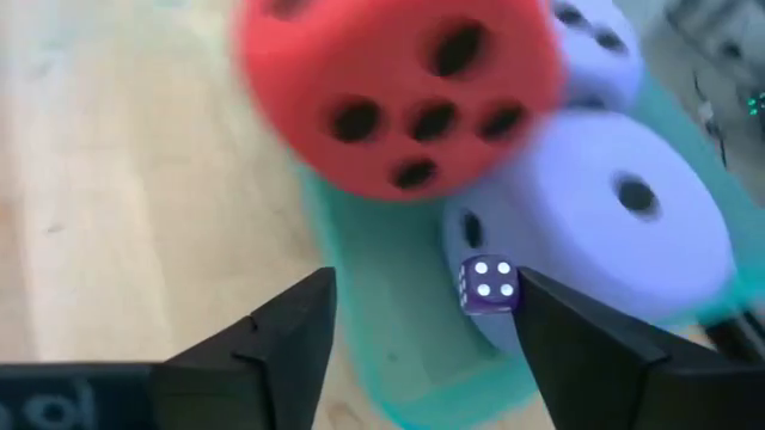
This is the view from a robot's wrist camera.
[request] Pushing the lavender die @ (622, 227) in a straight line until it touches the tiny purple die @ (490, 284): which way does the lavender die @ (622, 227) travel in the camera's view, left or right?
[reply] left
[request] If you stuck a marker halfway between the tiny purple die @ (490, 284) and the lavender die @ (622, 227), which side of the marker would the lavender die @ (622, 227) be on, left or right?
[reply] right
